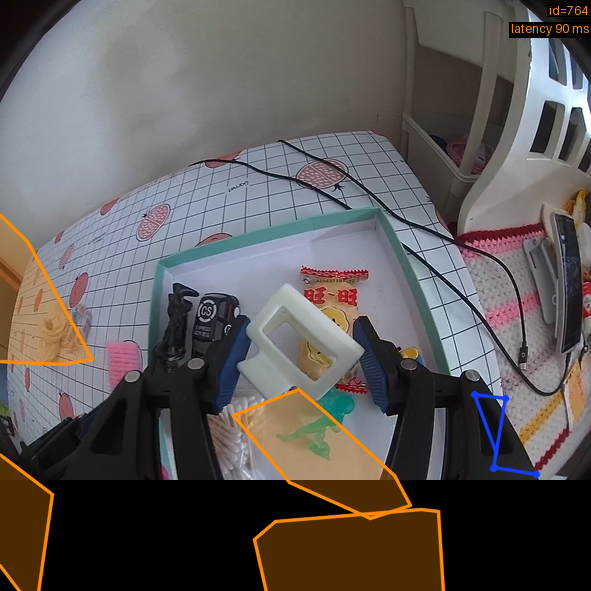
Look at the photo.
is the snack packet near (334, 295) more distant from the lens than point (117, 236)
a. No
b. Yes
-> a.
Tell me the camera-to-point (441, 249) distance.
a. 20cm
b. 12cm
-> a.
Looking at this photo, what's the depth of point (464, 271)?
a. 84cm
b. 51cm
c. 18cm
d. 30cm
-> c.
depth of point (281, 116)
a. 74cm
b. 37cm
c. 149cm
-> b.
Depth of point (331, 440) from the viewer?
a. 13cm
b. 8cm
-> a.
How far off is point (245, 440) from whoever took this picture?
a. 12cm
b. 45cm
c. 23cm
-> a.
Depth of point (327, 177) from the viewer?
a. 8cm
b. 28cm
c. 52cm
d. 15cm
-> b.
